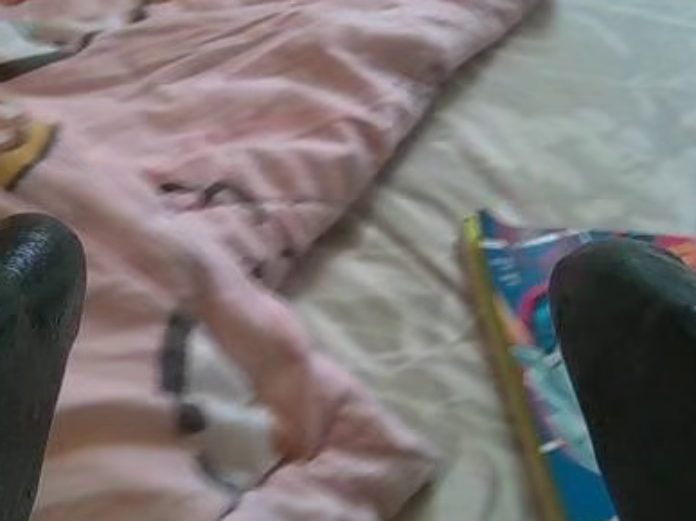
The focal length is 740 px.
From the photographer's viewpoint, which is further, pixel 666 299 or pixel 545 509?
pixel 545 509

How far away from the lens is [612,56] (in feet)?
2.09

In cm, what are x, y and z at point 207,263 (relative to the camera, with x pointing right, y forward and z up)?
(-5.4, 27.4, -0.1)

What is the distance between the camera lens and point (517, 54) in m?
0.60

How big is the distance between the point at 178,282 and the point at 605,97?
0.43m

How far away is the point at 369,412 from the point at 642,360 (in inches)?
8.42

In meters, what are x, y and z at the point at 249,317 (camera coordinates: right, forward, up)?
(-0.038, 0.276, -0.022)

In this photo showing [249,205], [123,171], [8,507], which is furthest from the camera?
[249,205]

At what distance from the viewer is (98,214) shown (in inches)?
10.32

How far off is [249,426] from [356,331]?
0.381 ft

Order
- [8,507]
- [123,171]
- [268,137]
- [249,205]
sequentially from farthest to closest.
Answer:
[268,137]
[249,205]
[123,171]
[8,507]

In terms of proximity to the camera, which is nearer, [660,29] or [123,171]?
[123,171]

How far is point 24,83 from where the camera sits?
391 mm

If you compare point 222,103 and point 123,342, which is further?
point 222,103

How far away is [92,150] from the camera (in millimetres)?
286

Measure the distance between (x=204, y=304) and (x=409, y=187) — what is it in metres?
0.21

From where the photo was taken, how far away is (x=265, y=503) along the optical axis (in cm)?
24.3

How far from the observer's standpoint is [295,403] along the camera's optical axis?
0.28m

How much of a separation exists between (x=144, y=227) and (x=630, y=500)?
8.41 inches

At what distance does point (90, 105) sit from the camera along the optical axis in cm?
38.7

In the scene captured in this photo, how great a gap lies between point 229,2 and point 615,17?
38.8cm

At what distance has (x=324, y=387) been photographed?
0.934ft

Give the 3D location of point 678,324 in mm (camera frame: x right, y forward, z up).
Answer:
(34, 79, -7)
